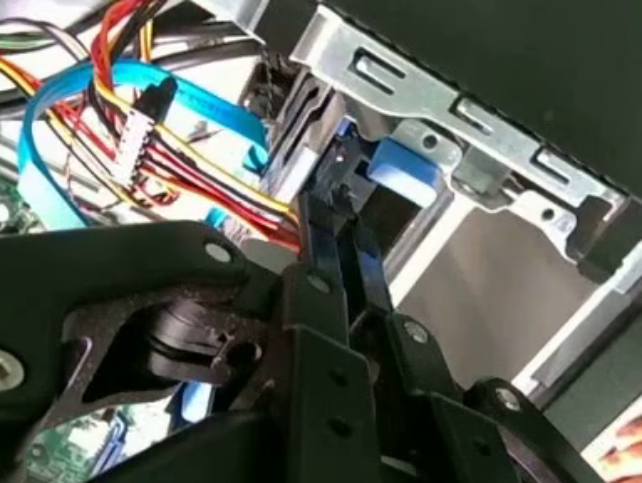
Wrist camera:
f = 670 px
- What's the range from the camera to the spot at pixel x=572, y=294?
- 180 mm
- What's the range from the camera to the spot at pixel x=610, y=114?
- 144 mm
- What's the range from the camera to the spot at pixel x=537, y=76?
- 140 mm
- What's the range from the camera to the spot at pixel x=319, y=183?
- 172 mm
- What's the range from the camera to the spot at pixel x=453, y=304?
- 286 mm
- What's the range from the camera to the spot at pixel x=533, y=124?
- 144 mm
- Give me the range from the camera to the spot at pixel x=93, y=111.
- 241 mm
